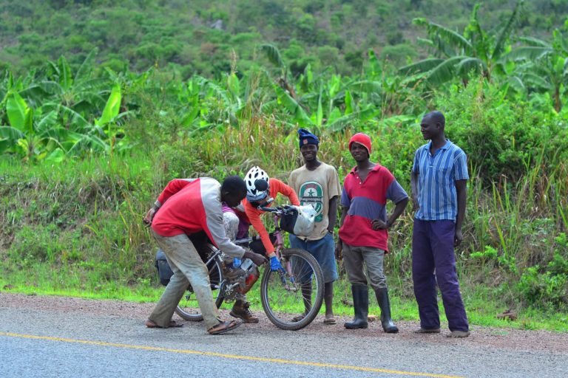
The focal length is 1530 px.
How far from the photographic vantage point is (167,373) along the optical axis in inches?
434

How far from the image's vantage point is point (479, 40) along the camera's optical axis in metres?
40.5

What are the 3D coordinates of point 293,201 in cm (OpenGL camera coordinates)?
(9, -13, -1550)

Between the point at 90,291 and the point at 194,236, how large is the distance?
24.1ft

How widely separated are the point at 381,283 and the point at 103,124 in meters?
22.9

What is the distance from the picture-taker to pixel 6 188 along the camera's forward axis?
30347 mm

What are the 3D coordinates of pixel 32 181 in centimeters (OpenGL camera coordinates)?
(-497, 15, -3016)

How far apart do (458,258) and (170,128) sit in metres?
10.6

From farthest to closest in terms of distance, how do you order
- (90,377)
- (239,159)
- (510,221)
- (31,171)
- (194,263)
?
(31,171) > (239,159) > (510,221) > (194,263) > (90,377)

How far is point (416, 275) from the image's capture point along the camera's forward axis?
48.8 feet

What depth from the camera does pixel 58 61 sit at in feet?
147

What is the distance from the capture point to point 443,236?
14.3m

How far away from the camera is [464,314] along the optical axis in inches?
561

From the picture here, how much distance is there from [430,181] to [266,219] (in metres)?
9.29

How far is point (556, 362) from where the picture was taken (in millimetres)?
12025

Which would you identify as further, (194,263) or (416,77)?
(416,77)

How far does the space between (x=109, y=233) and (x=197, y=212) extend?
36.9 feet

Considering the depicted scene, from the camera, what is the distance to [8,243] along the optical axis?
90.6ft

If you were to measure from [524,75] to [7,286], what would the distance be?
23639 mm

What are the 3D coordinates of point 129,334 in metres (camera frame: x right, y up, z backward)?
(-1.44, -1.36, -14.24)

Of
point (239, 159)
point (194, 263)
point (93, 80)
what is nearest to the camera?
point (194, 263)

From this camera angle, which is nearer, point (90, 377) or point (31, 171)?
point (90, 377)

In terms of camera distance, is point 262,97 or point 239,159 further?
point 262,97
